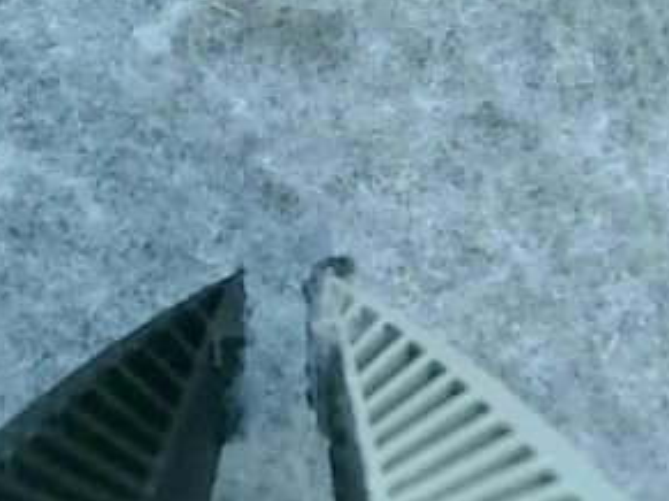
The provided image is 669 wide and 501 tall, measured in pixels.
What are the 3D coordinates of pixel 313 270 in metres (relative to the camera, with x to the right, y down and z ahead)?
(-0.003, 0.002, 0.134)

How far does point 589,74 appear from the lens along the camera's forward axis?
132 mm

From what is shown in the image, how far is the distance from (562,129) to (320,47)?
1.28 inches

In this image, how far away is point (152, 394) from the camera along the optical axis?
0.111 metres

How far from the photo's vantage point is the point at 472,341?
0.439 feet

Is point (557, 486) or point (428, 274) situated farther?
point (428, 274)

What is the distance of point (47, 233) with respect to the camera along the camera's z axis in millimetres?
136

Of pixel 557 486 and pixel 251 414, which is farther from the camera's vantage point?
pixel 251 414

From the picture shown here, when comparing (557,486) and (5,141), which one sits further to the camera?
(5,141)

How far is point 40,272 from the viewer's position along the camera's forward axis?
0.136 metres

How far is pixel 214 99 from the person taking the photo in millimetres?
134

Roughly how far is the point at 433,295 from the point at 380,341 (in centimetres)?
2.0

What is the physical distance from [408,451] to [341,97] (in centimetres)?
5.1

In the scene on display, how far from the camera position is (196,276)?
0.135m

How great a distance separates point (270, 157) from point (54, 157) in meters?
0.029

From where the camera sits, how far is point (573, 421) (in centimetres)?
13.3

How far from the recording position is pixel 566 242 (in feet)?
0.435

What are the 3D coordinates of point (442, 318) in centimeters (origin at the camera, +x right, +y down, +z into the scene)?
(1.4, 0.8, 13.4)

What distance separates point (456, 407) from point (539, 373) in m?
0.033

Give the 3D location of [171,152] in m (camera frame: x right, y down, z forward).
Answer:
(-0.021, -0.013, 0.134)

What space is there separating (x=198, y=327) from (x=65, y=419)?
0.022 meters
